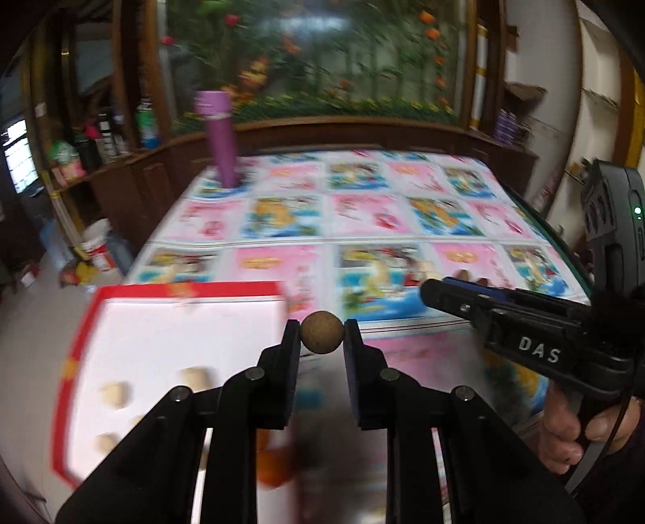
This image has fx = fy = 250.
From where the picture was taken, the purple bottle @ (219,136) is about 425 mm away.
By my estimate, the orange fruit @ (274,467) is 127 mm from the camera.
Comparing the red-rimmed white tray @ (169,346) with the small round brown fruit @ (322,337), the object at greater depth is the red-rimmed white tray.
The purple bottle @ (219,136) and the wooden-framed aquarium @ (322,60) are 998 mm apart.
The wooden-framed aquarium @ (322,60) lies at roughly 967 mm from the camera.
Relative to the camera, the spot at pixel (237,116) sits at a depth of 1103 mm.
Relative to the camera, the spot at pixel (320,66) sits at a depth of 992 mm.
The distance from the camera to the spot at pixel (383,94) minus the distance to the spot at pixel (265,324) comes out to 860 mm.
